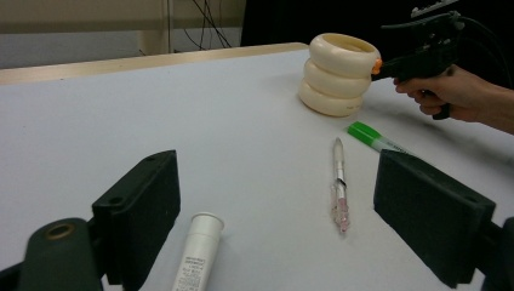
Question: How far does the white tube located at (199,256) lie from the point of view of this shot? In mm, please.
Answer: 176 mm

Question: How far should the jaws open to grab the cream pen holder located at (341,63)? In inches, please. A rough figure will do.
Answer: 4 in

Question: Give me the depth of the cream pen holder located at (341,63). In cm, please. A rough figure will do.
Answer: 36 cm

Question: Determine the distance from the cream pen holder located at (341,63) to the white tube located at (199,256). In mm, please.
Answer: 302 mm

